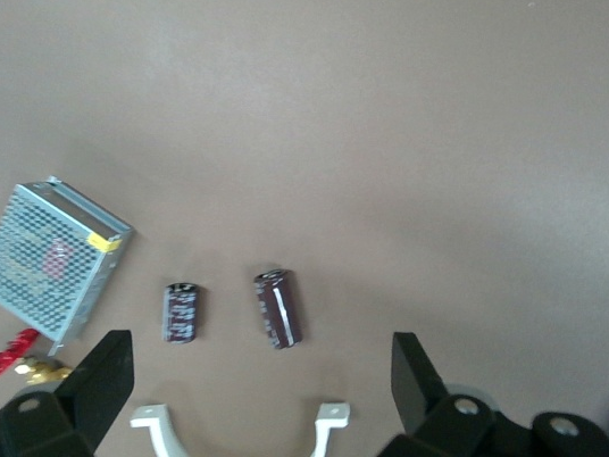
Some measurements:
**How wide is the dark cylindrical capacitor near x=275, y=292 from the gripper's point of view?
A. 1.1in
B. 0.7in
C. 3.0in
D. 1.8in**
A

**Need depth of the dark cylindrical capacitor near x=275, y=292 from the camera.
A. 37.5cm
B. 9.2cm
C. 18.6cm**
A

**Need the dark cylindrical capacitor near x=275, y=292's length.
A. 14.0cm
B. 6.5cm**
B

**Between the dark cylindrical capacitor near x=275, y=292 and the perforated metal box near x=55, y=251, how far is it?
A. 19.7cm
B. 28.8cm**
A

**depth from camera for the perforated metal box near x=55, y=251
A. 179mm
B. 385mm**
B

